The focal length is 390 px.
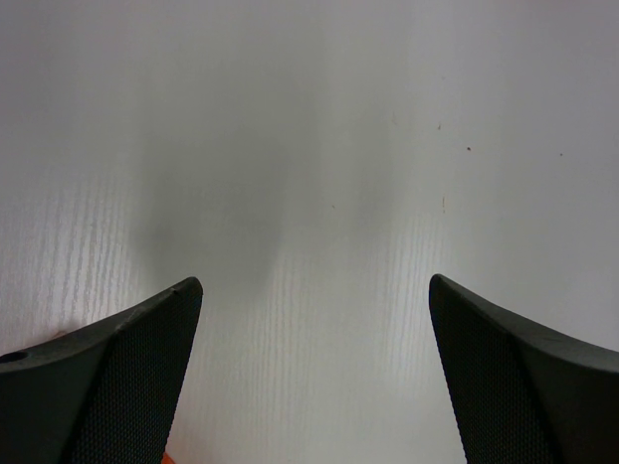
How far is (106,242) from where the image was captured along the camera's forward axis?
0.676 feet

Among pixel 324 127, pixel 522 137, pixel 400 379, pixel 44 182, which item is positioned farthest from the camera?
pixel 522 137

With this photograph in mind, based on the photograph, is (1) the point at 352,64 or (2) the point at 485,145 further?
(2) the point at 485,145

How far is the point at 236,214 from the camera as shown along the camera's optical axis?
0.23 metres

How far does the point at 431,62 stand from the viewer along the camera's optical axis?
0.27 metres

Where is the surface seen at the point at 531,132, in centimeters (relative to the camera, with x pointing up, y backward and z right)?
(7.8, -30.1, 17.4)

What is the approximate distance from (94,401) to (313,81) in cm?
21.1

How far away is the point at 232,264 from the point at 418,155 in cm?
14.5

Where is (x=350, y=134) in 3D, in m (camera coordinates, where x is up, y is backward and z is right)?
(0.062, -0.250, 0.026)

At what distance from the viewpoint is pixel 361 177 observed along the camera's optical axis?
25.3 cm

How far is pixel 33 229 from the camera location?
0.640 ft

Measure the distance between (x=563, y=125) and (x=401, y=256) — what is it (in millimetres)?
184

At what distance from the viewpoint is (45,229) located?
7.74 inches

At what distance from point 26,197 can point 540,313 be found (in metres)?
0.36

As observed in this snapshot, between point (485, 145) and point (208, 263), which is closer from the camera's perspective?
point (208, 263)

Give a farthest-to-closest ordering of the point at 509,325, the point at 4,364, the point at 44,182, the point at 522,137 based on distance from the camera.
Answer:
the point at 522,137
the point at 44,182
the point at 509,325
the point at 4,364

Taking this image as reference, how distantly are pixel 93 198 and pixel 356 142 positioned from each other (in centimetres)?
15.6

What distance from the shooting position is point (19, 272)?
7.62 inches

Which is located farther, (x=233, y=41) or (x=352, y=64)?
(x=352, y=64)

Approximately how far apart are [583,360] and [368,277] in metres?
0.19

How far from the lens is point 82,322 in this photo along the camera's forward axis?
0.668ft

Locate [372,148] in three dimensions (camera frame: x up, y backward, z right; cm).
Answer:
(5.5, -25.5, 4.1)

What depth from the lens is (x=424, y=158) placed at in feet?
0.88
